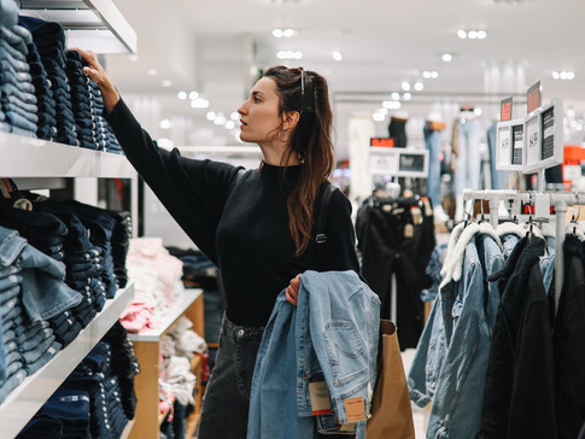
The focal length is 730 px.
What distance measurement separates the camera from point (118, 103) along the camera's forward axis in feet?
7.03

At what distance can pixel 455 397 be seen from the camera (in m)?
2.48

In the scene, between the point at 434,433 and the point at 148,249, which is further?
the point at 148,249

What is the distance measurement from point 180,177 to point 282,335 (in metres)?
0.62

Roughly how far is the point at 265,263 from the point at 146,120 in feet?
34.4

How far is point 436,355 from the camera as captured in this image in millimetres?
2874

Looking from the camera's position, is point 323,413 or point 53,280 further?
point 323,413

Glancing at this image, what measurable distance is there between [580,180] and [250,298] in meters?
3.87

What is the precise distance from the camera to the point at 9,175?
117 centimetres

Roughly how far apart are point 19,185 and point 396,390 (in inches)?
57.6

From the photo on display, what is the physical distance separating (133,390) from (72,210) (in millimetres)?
692

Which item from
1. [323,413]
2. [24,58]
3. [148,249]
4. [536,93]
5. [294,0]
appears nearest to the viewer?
[24,58]

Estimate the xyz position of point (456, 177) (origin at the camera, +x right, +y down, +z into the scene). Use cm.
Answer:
(202, -51, 906)

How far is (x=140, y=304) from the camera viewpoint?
320cm

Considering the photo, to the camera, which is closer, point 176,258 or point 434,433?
point 434,433

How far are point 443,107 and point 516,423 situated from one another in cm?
1461

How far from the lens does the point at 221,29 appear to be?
10451mm

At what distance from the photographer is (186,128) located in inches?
837

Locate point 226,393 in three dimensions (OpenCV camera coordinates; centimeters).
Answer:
(-20, 51, 214)

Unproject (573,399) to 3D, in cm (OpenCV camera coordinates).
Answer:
(74, 48, 195)

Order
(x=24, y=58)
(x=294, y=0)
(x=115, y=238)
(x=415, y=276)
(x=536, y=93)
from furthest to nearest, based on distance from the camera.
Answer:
(x=294, y=0), (x=415, y=276), (x=536, y=93), (x=115, y=238), (x=24, y=58)

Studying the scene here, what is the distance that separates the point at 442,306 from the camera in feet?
9.11

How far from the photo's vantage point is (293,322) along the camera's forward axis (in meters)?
1.99
